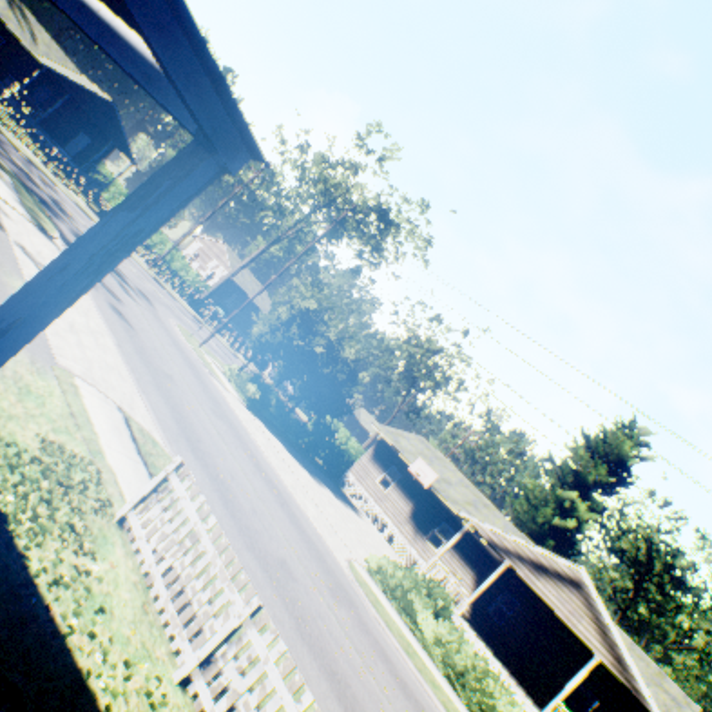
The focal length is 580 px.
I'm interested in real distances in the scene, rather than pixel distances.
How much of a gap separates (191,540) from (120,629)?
142cm

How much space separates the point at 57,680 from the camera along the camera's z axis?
5372 mm

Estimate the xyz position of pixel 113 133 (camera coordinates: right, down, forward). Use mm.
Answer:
(-20314, -18653, 45467)

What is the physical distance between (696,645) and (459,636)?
79937 millimetres

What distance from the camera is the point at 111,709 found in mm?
5614

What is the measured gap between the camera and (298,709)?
6.43 metres

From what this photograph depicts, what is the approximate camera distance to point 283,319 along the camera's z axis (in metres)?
31.0

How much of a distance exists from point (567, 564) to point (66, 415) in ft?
81.5

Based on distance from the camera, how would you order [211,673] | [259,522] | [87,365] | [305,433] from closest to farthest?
[211,673]
[87,365]
[259,522]
[305,433]

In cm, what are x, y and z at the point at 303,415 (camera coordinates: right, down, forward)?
(-599, 638, 6479)

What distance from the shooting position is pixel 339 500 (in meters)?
33.8

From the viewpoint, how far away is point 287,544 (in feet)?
53.0

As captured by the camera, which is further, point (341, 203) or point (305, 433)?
point (341, 203)

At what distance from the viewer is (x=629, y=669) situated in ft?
85.2

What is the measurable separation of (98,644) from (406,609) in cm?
1762

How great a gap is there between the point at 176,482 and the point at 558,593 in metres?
24.5

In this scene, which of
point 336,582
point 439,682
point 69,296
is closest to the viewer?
point 69,296

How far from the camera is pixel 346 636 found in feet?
47.8

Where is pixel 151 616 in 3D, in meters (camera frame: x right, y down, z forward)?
(-2.62, 3.28, 7.54)

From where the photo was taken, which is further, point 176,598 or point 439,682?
point 439,682

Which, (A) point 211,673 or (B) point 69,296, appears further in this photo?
(A) point 211,673

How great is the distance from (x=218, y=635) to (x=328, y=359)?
2886 cm

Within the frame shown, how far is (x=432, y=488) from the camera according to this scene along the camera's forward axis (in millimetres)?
36826
